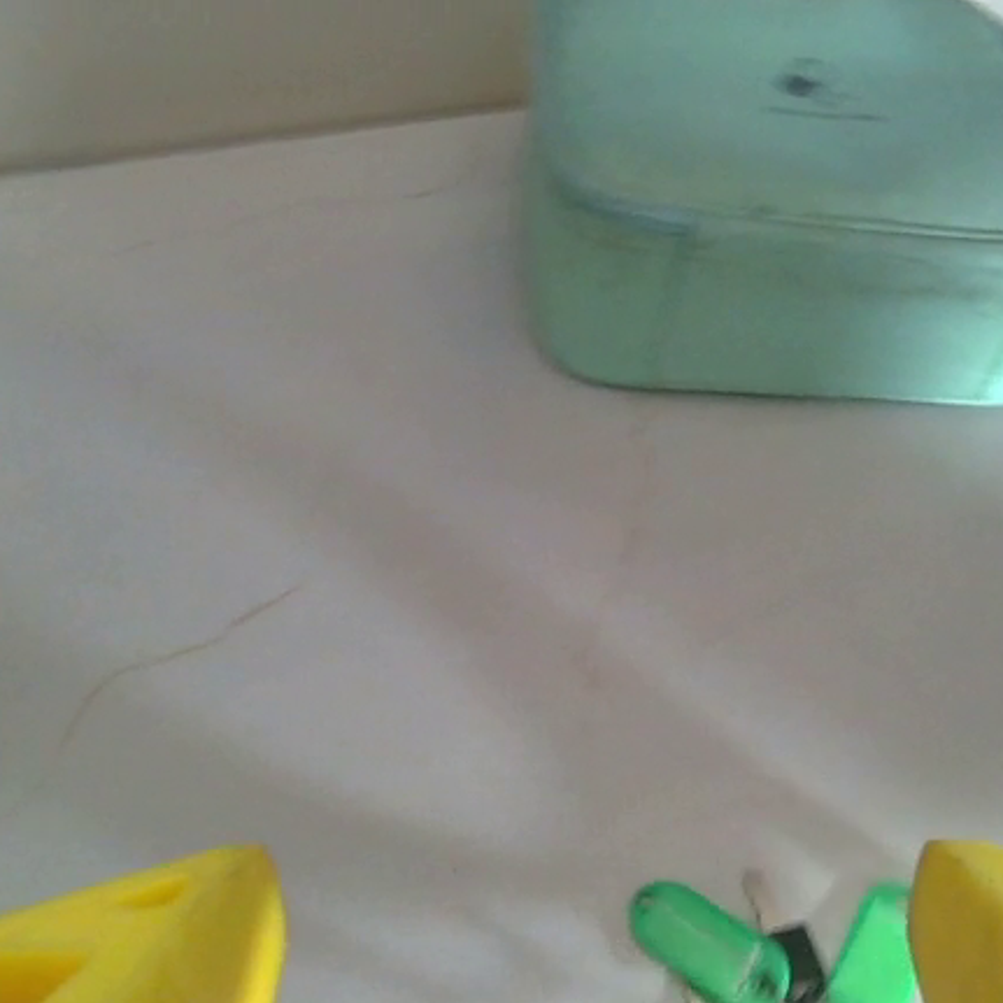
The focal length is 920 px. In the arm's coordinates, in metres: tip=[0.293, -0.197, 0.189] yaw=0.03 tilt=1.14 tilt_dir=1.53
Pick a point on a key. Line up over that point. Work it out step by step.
Key: pixel (808, 980)
Spot straight below the gripper: below the picture
Gap right in the picture: about 0.087 m
Gap up in the picture: about 0.036 m
Picture right, in the arm's axes = (cos(yaw), sin(yaw)) = (cos(0.03), sin(0.03)) = (1.000, 0.030)
Picture up, in the arm's axes = (-sin(yaw), cos(yaw)) = (-0.030, 1.000)
Move = gap right * picture right + gap up * picture up = 0.087 * (1.000, 0.030) + 0.036 * (-0.030, 1.000) = (0.086, 0.039) m
New position = tip + move = (0.293, -0.197) + (0.086, 0.039) = (0.379, -0.158) m
Length of the move = sqrt(0.086^2 + 0.039^2) = 0.094 m
Lined up already (within 0.02 m)? 0.094 >= 0.02, so no
